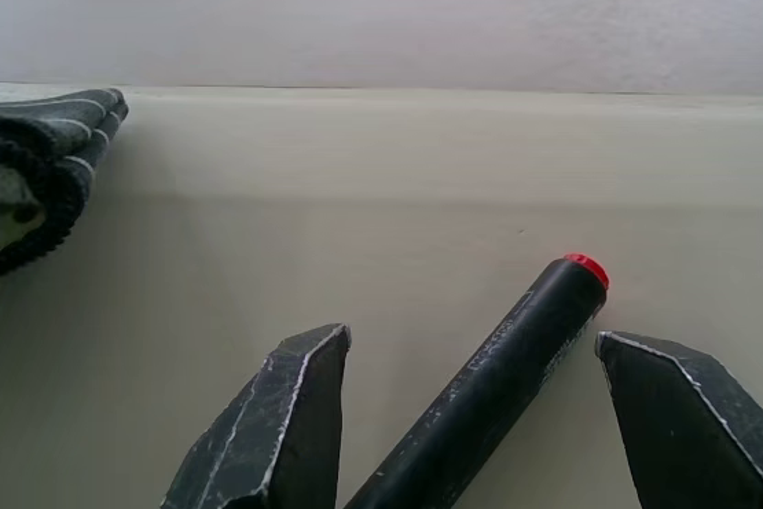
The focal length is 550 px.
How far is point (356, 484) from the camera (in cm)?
12.4
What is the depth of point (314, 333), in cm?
9.1
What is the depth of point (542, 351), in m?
0.136
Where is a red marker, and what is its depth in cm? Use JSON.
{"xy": [468, 410], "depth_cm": 12.7}
